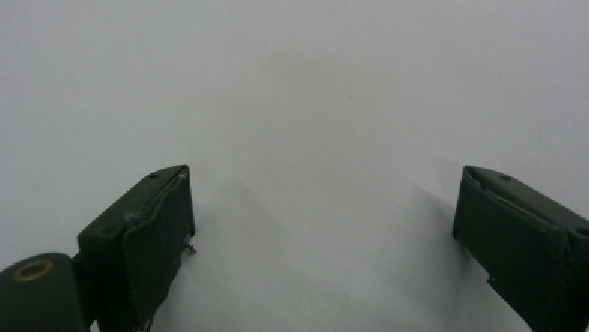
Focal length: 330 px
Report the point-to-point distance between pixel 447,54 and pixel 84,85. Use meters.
0.152 metres
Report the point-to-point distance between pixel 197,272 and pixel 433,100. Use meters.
0.106 metres
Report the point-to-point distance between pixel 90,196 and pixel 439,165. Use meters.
0.121 metres
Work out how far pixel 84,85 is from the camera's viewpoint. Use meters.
0.131 metres
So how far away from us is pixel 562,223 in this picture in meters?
0.061 metres
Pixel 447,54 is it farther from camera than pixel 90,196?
yes
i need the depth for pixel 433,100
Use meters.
0.128 metres
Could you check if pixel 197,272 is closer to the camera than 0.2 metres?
yes
